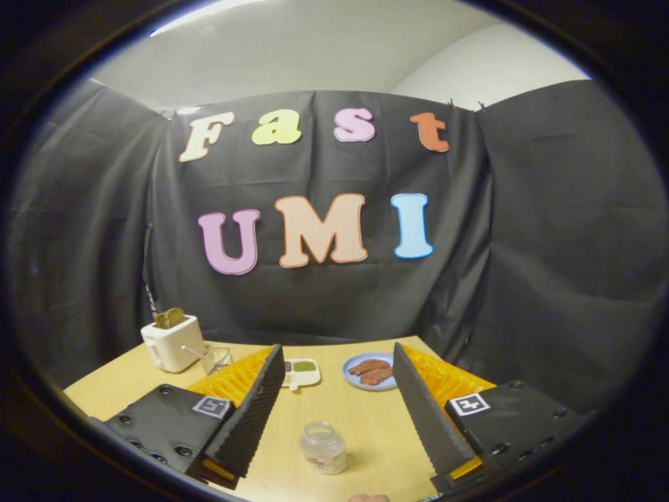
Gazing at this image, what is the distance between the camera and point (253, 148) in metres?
0.885

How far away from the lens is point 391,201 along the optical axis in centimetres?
86.8

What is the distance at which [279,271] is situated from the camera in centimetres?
89.3

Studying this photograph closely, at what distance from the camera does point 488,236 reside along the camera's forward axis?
32.70 inches

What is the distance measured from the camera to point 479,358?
79.3 centimetres

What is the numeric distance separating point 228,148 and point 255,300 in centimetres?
80.8

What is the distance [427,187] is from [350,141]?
0.391m

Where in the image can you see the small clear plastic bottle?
[323, 447]

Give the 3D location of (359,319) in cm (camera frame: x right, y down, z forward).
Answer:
(10.1, 31.6, 87.7)

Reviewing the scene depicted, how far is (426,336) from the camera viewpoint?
2.806 ft

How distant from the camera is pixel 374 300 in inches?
34.26

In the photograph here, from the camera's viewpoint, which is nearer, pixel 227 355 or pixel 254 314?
pixel 227 355

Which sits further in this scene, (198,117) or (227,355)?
(198,117)

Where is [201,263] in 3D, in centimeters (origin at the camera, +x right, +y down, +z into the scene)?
(-59.9, 6.0, 90.7)

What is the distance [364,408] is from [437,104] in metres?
1.449

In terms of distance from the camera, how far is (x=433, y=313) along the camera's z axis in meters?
0.853

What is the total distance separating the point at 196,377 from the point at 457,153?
1.404m

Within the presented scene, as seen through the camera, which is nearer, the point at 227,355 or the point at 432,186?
the point at 227,355
